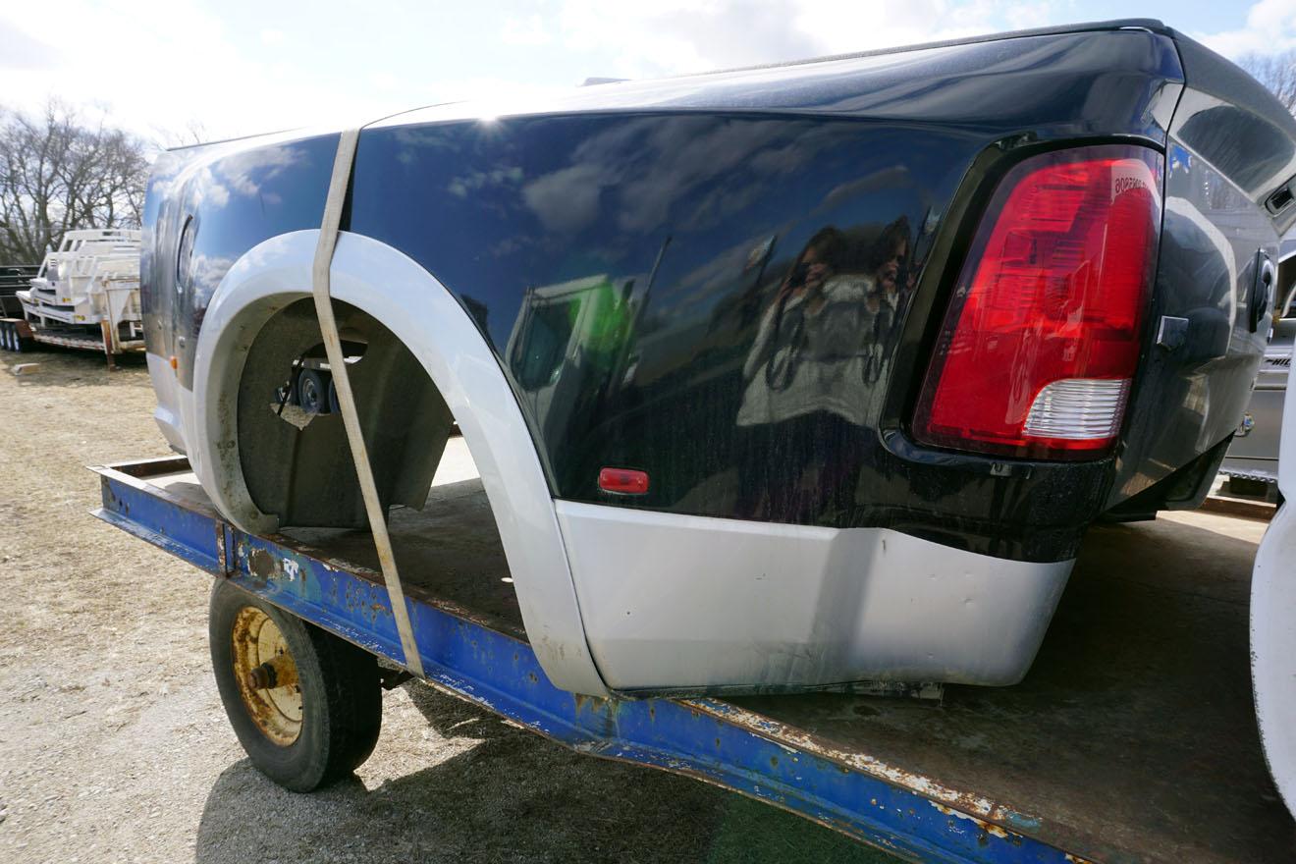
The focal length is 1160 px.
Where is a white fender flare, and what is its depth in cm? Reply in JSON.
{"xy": [454, 381], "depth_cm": 191.4}
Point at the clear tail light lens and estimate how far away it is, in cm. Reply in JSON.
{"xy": [1049, 308], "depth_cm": 154.0}
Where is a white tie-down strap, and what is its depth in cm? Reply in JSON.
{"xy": [351, 398], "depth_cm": 221.3}
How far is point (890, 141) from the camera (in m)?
1.595
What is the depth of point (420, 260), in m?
1.976
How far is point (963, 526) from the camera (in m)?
1.601
